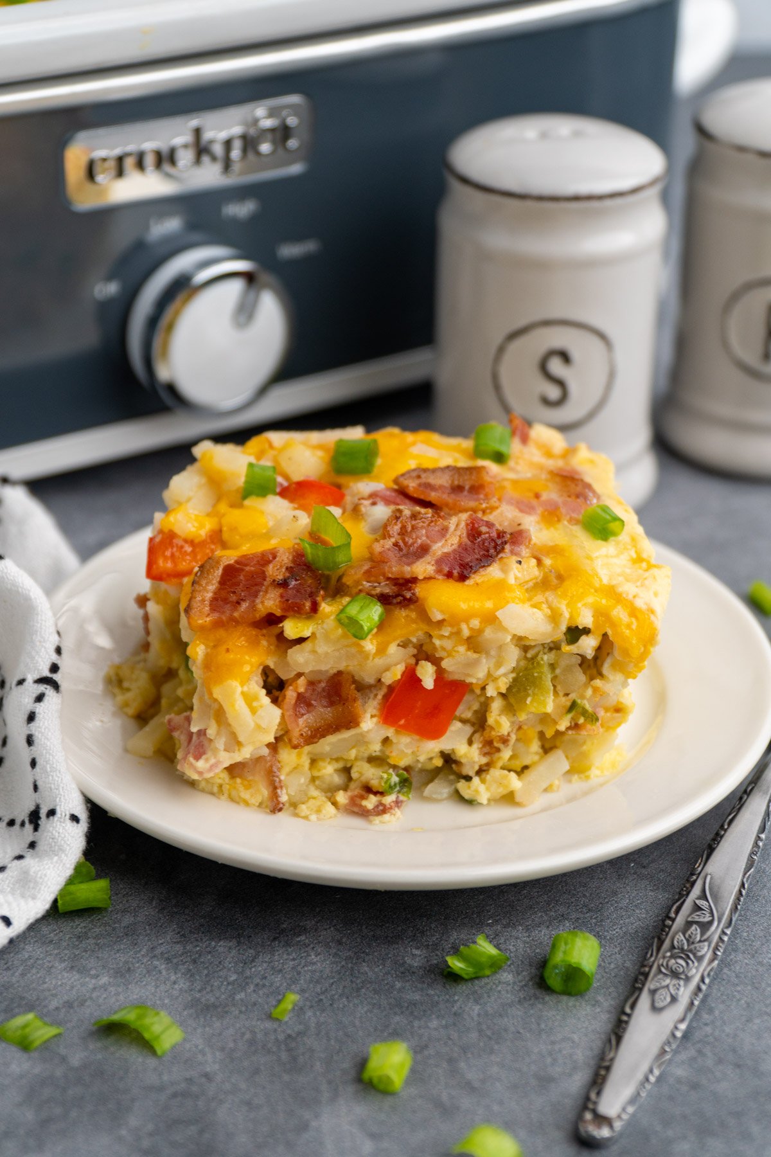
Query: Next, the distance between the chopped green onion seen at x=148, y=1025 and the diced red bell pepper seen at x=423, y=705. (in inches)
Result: 3.3
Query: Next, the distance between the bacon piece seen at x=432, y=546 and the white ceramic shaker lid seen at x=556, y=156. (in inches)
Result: 5.9
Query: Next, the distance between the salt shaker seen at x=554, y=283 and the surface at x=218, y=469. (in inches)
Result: 5.0
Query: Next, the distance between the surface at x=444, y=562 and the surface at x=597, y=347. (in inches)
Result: 6.0
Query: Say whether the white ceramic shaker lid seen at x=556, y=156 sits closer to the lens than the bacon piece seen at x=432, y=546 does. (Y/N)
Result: N
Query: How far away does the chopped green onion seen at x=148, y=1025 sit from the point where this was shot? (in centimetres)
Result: 37.3
